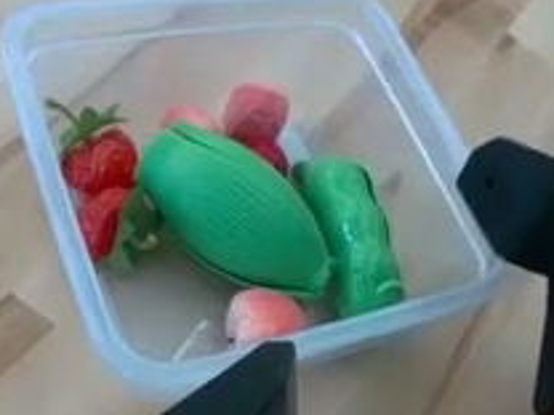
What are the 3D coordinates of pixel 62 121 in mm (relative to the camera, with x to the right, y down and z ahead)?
(-89, -36, 377)

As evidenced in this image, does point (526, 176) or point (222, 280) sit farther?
point (222, 280)

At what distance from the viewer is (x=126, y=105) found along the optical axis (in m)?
0.389

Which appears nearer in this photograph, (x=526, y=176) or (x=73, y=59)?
(x=526, y=176)

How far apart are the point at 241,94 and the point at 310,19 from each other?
47mm

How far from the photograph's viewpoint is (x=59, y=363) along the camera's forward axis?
34.7 centimetres

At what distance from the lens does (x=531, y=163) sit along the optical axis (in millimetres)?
316

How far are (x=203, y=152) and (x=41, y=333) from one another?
9.7 cm

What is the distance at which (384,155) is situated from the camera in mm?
416

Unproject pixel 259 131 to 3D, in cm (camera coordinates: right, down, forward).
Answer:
(-0.7, -3.5, 40.3)

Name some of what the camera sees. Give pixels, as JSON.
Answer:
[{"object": "clear tupperware", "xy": [51, 46]}]

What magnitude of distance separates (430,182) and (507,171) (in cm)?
8.3

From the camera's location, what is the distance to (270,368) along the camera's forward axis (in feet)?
0.317

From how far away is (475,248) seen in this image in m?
0.365

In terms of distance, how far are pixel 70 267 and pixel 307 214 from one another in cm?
10.6

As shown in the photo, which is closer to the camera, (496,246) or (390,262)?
(496,246)

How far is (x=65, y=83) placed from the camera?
0.367 m

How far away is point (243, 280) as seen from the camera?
1.183ft
